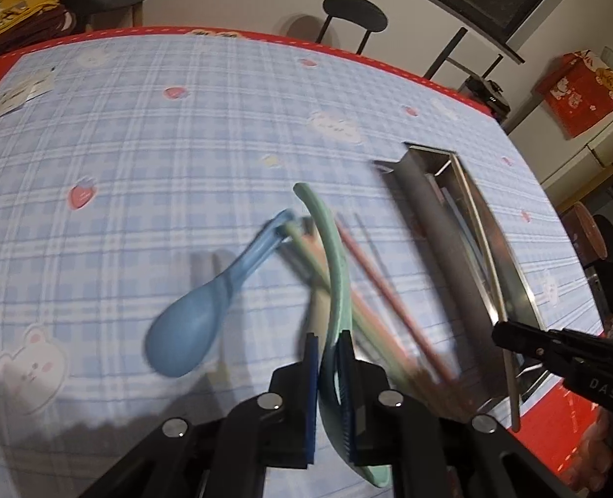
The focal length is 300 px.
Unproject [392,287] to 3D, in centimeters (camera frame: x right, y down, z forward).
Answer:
(7.3, 3.3, 24.9)

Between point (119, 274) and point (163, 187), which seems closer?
point (119, 274)

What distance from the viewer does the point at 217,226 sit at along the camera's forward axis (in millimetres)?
222

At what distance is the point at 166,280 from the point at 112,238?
55 millimetres

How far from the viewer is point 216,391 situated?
0.541 feet

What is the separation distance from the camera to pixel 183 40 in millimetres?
348

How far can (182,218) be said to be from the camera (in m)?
0.215

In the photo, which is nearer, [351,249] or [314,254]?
[314,254]

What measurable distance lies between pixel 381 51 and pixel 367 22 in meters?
0.372

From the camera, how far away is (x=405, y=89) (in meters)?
0.490

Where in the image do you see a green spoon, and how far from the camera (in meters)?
[333, 267], 0.131 meters

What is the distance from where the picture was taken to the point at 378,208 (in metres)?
0.291

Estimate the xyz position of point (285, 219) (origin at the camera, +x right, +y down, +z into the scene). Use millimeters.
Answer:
(-16, -22, 228)

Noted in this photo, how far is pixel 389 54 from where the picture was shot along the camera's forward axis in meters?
1.211

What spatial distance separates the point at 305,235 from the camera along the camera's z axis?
231 mm

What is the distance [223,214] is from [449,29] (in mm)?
1553

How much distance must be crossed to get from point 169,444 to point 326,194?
245 mm

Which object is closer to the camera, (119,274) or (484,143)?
(119,274)
